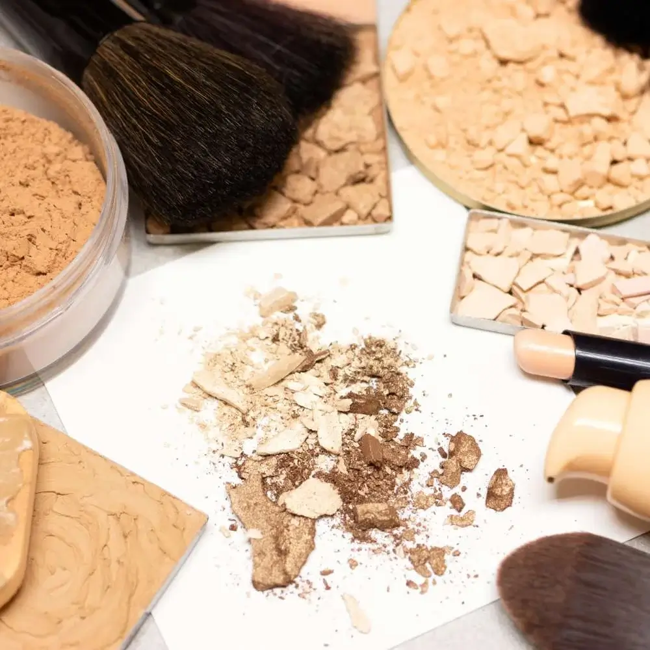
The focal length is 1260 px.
The scene depth at the nude concealer tip at (x=545, y=353) is 28cm.
The black brush bristle at (x=188, y=122) is at a depth of 28cm.
Straight-line distance, the black brush bristle at (x=188, y=122) to the pale powder fragment at (x=312, y=499): 9cm.
Seen from the camera, the crushed powder pile at (x=327, y=444) lies at a depth of 28cm.
